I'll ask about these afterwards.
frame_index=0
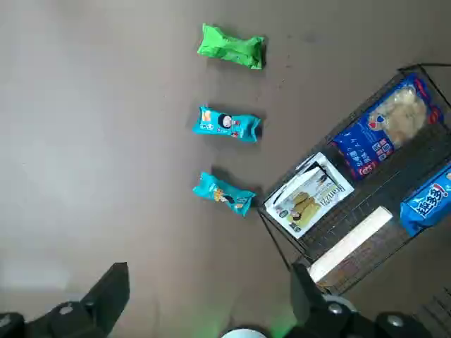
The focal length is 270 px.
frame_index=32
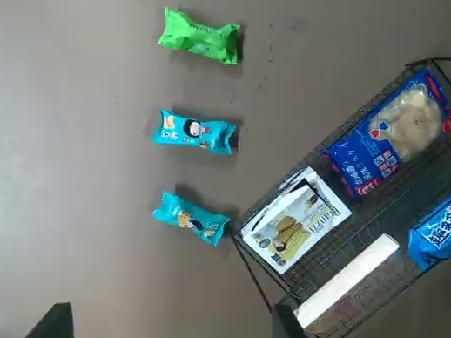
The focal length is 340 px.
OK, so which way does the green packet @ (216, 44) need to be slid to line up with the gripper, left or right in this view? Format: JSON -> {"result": "left"}
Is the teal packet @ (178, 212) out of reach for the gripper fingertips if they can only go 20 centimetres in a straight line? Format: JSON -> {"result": true}
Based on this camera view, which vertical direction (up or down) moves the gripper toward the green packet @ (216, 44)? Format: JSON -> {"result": "up"}
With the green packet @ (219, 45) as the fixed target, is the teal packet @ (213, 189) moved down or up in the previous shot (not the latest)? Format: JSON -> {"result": "up"}
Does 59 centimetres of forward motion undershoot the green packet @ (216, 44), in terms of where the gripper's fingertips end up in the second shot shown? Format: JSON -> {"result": false}
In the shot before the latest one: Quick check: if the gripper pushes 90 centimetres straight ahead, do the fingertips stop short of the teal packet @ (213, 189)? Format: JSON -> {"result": false}
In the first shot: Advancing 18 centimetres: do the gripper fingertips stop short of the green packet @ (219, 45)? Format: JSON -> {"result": true}
